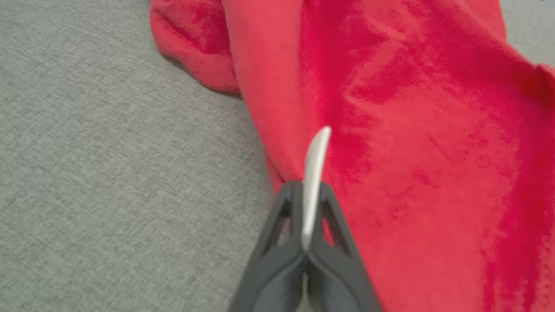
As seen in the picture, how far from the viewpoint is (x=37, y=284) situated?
12.7cm

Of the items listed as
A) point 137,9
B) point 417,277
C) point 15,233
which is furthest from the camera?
point 137,9

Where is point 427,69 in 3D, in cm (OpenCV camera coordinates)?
(5.5, -3.2, 14.5)

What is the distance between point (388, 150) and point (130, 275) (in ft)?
0.30

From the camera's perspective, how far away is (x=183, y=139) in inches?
6.47

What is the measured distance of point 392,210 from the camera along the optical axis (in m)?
0.12

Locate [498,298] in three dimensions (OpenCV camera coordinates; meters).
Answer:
(0.062, 0.040, 0.107)

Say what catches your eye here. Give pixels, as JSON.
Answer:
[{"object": "small white tag", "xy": [317, 158]}]

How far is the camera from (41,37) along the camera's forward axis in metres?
0.21

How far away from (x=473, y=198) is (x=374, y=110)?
0.04m

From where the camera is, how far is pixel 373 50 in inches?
5.66

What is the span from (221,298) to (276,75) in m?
0.07

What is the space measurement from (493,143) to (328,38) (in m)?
0.07

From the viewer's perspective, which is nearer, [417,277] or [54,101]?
[417,277]

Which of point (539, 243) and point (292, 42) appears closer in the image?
point (539, 243)

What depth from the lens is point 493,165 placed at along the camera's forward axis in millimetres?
132

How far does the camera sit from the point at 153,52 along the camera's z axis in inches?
7.99

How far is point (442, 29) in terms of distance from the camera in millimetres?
145
